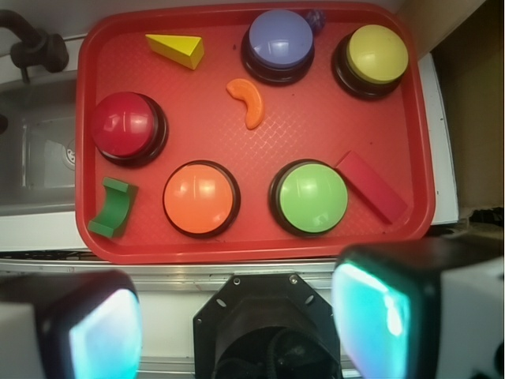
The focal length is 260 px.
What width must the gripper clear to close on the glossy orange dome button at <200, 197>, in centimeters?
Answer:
8.0cm.
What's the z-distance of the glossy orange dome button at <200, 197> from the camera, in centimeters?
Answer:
26.5cm.
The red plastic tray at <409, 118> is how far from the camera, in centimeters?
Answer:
30.4cm.
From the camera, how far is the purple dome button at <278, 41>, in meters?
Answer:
0.279m.
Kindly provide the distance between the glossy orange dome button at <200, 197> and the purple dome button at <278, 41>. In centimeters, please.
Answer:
19.0cm.
